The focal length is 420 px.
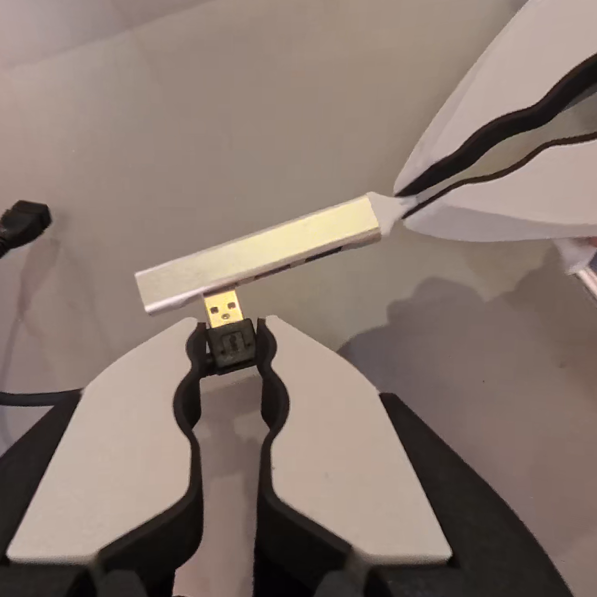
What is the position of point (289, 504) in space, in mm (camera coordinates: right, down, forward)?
(-2, 34, 66)

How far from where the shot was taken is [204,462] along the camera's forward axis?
7.80 inches

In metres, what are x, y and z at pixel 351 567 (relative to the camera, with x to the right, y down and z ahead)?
(0.008, 0.040, 0.060)

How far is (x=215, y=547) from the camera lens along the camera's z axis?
0.185 meters

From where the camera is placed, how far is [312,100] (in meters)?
0.278

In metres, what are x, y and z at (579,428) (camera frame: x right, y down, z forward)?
(0.132, 0.065, 0.219)

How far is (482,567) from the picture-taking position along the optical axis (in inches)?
2.41

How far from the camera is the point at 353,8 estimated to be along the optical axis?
0.304 metres

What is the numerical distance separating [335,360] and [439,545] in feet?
0.163

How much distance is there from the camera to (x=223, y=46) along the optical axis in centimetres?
28.9

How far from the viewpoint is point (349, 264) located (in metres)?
0.242

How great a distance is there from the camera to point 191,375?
0.096 m

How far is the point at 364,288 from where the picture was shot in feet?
0.779

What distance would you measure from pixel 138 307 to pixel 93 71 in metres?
0.165
